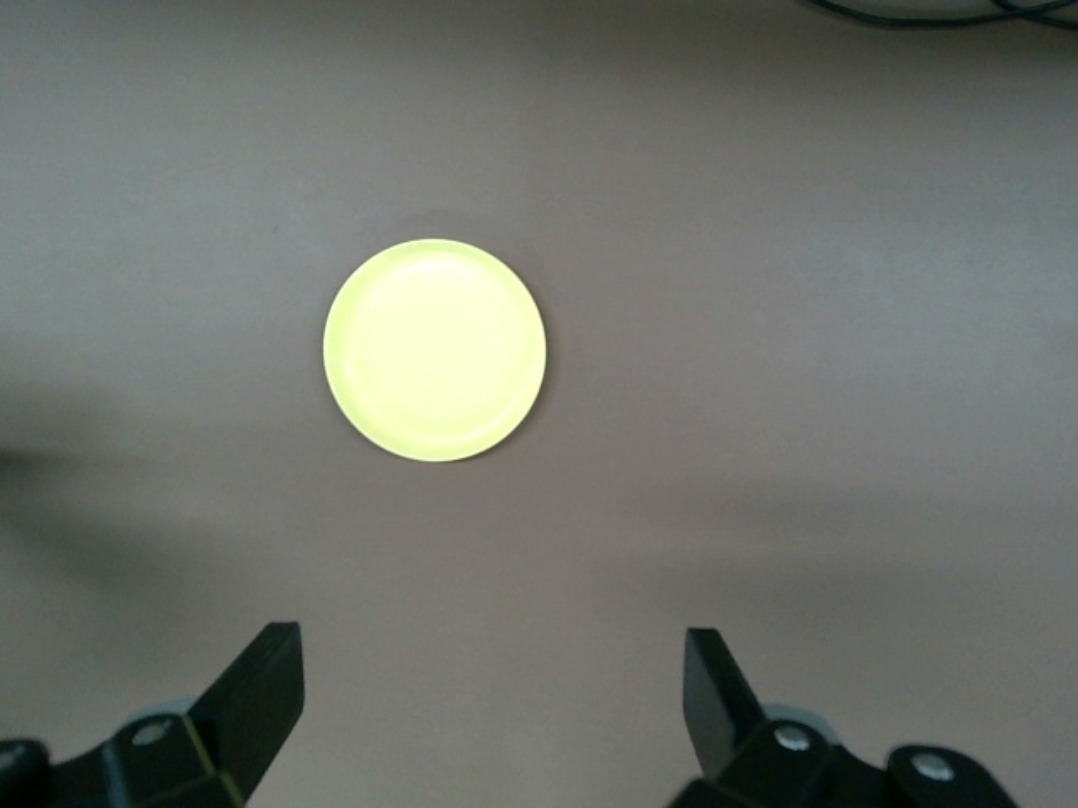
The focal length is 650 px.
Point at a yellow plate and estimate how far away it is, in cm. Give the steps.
Pixel: (435, 340)
Opposite edges: (434, 239), (434, 460)
Size in pixels = 460 - 239 = 221 px
Real size ≈ 18.5 cm
Distance from the camera = focal length × real size / size in pixels = 650 × 18.5 / 221 = 54.4 cm
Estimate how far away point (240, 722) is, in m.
0.118
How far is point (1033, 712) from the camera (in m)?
0.581
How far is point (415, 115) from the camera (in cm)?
54.1
